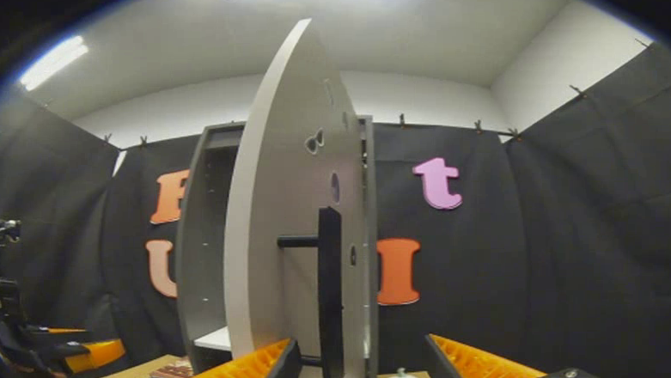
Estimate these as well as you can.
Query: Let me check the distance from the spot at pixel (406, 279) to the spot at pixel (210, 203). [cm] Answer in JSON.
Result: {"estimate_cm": 65.2}
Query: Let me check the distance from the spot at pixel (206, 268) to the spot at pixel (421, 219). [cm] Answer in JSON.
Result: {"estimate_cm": 69.6}
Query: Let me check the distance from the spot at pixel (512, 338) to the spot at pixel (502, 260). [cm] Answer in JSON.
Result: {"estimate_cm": 35.1}
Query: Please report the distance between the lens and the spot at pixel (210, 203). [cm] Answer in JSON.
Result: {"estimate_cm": 64.2}
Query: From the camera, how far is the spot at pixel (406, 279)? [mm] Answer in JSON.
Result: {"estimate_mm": 825}
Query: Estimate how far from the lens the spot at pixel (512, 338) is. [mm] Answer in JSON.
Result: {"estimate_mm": 719}
